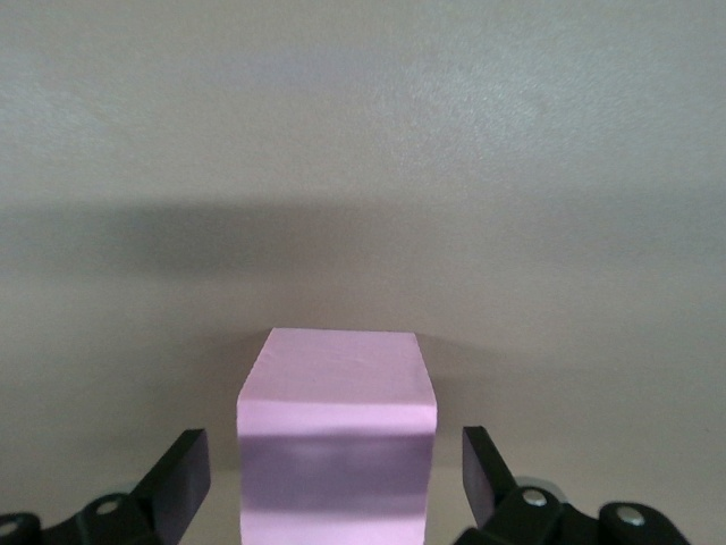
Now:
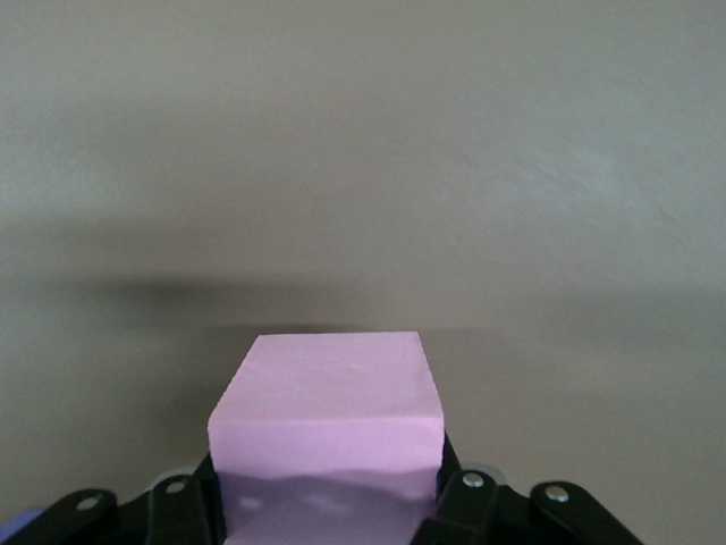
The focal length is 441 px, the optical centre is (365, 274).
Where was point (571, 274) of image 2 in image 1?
[9, 217]
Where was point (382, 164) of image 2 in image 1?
out of view
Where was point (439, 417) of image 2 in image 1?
moved
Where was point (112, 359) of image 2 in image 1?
out of view
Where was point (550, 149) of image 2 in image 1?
out of view
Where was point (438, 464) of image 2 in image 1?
on the gripper
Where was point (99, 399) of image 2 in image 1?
out of view
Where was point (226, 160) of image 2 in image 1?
out of view
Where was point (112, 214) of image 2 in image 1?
out of view
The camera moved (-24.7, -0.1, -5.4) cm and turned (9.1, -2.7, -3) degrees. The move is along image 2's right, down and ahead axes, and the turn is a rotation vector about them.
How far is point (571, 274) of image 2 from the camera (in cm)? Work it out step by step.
Match in image 1: (9, 217)
Lens distortion: small
With the camera's turn undone = (9, 217) rotated by (-9.1, 2.7, 3) degrees = (47, 271)
Parallax in x = 47 - 571 = -524 px
Pixels from centre = 47 - 365 = -318 px
Depth = (focal length · move right - pixels from centre · move ahead) / parallax = (441 · (-24.7) - (-318) · (-5.4)) / (-524) = (-10892.7 - 1717.2) / (-524) = -12609.9 / (-524) = 24.1 cm
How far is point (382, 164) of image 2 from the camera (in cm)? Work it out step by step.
Match in image 1: out of view, so can't triangulate
Depth by eye ≈ 23.8 cm
